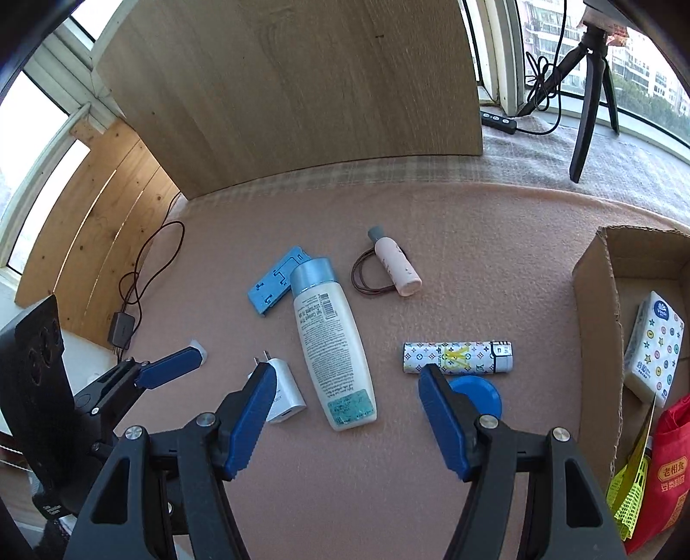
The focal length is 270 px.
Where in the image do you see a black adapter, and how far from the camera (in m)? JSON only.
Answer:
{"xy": [121, 330], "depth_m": 0.358}

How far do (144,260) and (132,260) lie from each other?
0.103ft

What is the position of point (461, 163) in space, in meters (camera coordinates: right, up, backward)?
(0.126, 0.148, -0.245)

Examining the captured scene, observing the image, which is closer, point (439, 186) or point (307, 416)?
point (307, 416)

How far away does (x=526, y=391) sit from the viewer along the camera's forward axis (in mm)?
150

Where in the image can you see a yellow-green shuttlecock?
(630,487)

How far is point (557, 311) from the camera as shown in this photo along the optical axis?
0.16 m

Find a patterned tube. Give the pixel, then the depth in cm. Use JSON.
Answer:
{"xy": [457, 358], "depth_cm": 17.0}

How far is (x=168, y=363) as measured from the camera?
0.538 ft

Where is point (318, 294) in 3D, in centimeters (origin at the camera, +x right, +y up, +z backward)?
(-2.3, 0.4, -21.2)

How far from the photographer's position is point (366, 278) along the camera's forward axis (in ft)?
0.77

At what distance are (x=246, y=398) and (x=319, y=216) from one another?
0.24m

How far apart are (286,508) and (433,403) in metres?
0.19

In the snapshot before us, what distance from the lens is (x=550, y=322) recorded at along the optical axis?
15.9 centimetres

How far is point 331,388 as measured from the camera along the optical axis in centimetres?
18.5

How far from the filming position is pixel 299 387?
0.22m

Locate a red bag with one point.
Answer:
(669, 474)

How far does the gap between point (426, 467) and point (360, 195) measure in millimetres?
265

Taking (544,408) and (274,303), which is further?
(274,303)

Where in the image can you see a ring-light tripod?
[595, 85]

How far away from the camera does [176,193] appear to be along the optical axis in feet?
1.67

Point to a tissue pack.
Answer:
(656,345)
